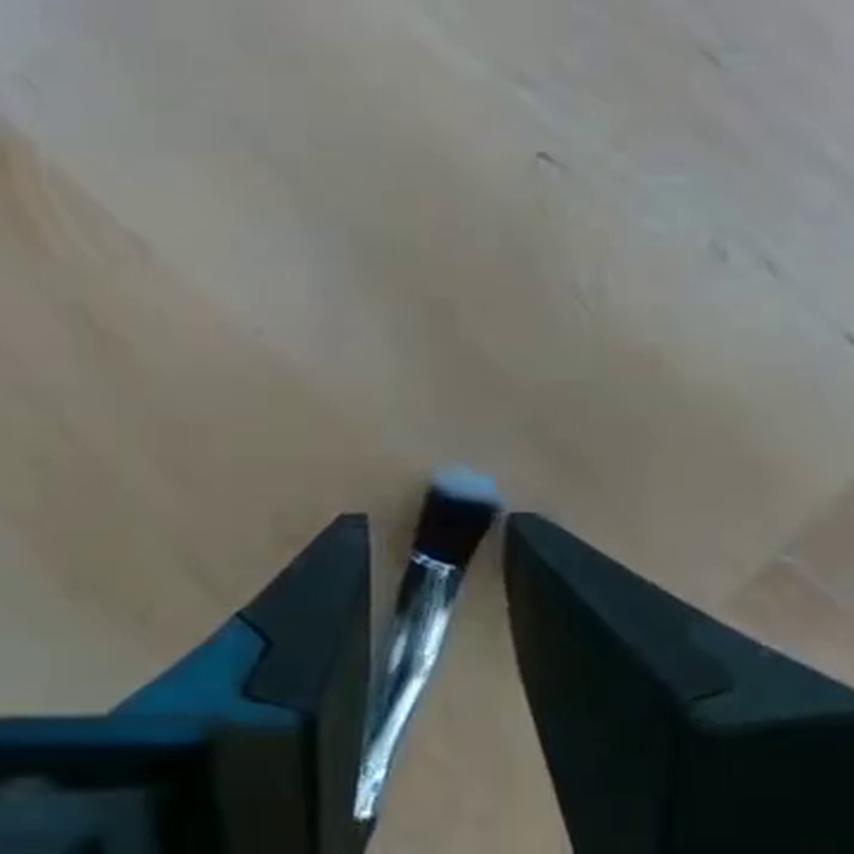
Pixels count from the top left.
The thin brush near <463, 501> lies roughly 0.4 in from the fingertips.
